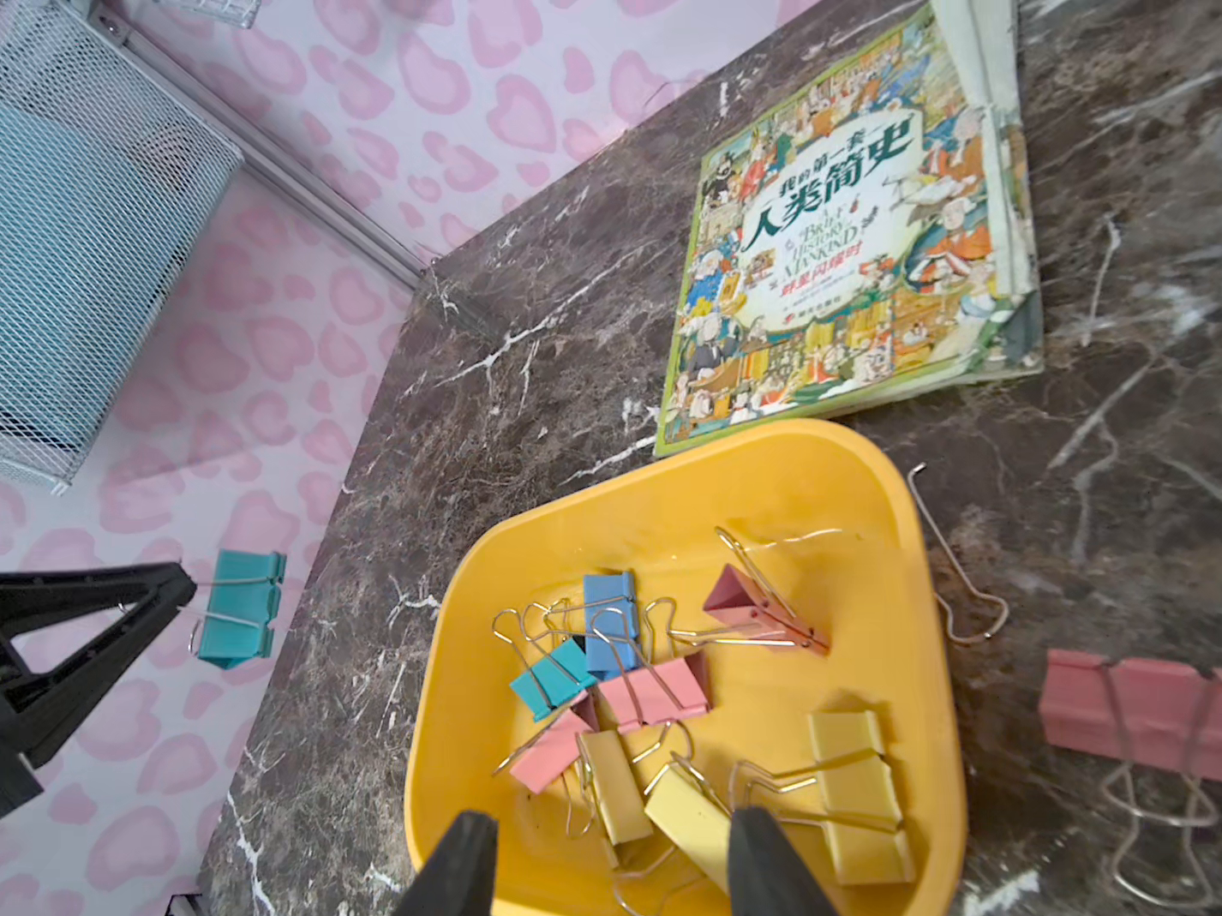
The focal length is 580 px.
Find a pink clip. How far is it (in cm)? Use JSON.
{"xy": [1171, 722], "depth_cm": 15.1}
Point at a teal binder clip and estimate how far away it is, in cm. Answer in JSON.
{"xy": [240, 617], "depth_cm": 25.4}
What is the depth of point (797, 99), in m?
0.369
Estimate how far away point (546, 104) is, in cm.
55.3
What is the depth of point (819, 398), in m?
0.274
